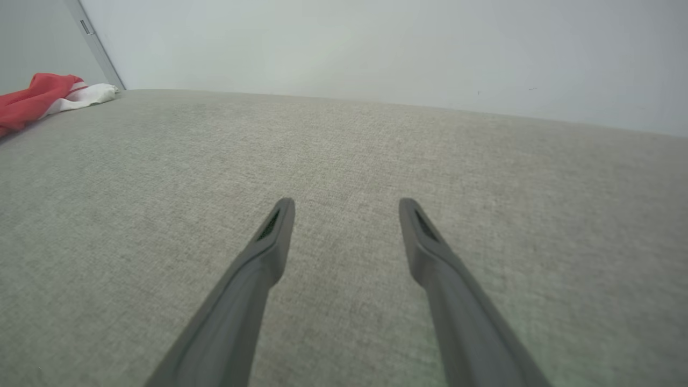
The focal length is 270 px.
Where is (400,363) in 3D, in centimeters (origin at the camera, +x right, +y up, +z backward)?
(1.8, -5.4, -8.1)

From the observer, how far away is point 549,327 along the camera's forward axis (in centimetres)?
8.5

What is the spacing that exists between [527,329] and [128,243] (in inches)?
6.97

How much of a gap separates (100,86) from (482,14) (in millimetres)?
573

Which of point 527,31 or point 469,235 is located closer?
point 469,235

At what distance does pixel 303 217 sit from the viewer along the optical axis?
0.443ft

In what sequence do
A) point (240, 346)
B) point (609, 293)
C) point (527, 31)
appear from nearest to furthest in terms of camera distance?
point (240, 346), point (609, 293), point (527, 31)

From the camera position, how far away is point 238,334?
6.1 cm

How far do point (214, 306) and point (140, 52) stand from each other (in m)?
0.85

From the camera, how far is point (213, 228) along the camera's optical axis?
0.437 ft

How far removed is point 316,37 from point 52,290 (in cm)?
47.1

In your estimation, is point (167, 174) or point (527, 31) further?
point (527, 31)

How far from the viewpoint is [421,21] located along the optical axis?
0.38 m

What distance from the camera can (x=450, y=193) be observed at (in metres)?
0.14

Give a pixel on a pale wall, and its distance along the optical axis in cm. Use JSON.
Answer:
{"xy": [376, 49], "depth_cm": 42.4}

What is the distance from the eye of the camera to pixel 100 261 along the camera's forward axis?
12.2 cm

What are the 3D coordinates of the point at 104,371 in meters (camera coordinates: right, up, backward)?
(-0.082, -0.062, -0.084)

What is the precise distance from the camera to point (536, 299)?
9.3cm
